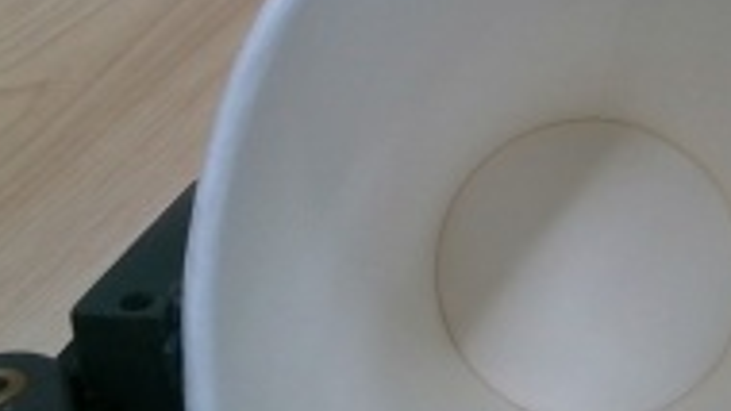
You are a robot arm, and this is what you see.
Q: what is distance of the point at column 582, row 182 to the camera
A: approximately 12.9 cm
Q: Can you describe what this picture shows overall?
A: The view looks down into an empty, pale paper cup that fills most of the picture. A black mechanical part with a hole in it sits at the lower left, next to the cup. Behind them is a light surface with a wood grain pattern.
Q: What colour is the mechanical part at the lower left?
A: The mechanical part is black.
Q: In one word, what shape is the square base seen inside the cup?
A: Round
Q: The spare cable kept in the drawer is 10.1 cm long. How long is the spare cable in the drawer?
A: It is 10.1 cm long.
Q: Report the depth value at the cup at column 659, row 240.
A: approximately 12.5 cm
